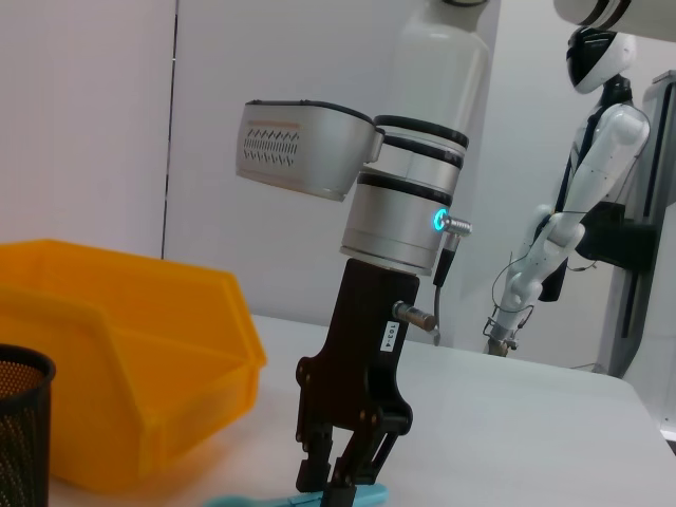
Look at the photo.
(1) So which is further, the point at x=245, y=288 or the point at x=603, y=166?
A: the point at x=603, y=166
B: the point at x=245, y=288
Solution: A
(2) Find the distance between the point at x=399, y=200 and the camera.
A: 33 centimeters
B: 8 centimeters
C: 68 centimeters
D: 16 centimeters
Solution: A
(3) dist the point at x=652, y=88 to the point at x=245, y=288?
A: 39 centimeters
B: 19 centimeters
C: 78 centimeters
D: 158 centimeters
Solution: D
(4) What's the distance from my viewpoint to the point at x=652, y=88?
A: 190 centimeters
B: 92 centimeters
Solution: A
(5) What's nearer the camera in this picture, the point at x=346, y=419 or the point at x=653, y=446?
A: the point at x=346, y=419
B: the point at x=653, y=446
Solution: A
(6) How far away does the point at x=71, y=247 sit from the point where this was shot?
A: 113 centimeters
B: 53 centimeters
C: 25 centimeters
D: 241 centimeters
Solution: B
(7) Any idea how far the point at x=603, y=166 is from the point at x=399, y=200?
A: 157 centimeters
B: 83 centimeters
Solution: A
